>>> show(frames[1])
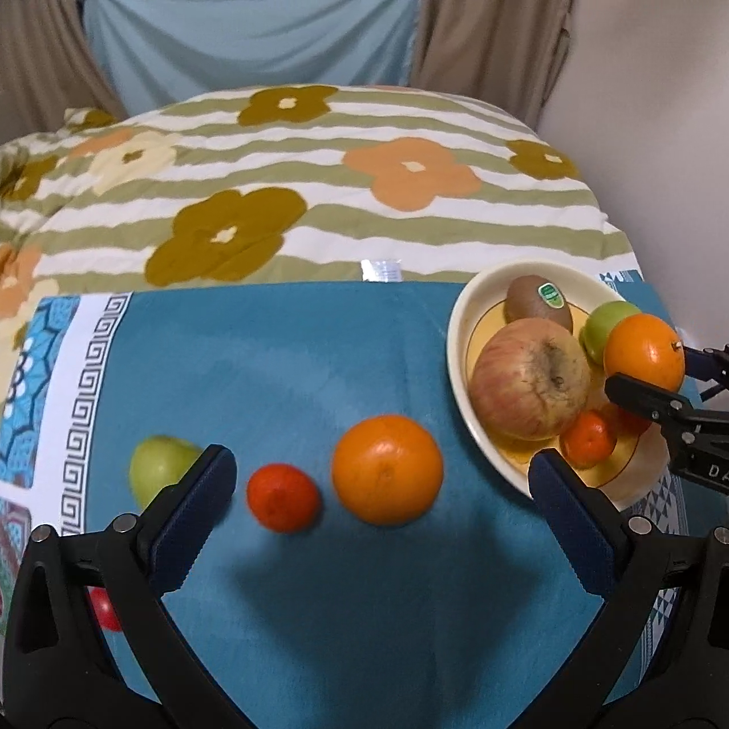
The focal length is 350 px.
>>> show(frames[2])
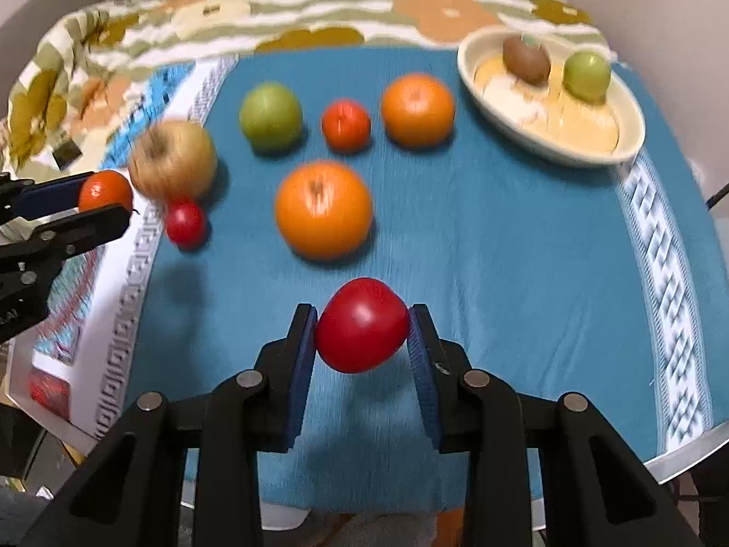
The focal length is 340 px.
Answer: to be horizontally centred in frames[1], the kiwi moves left.
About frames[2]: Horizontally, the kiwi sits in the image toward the right.
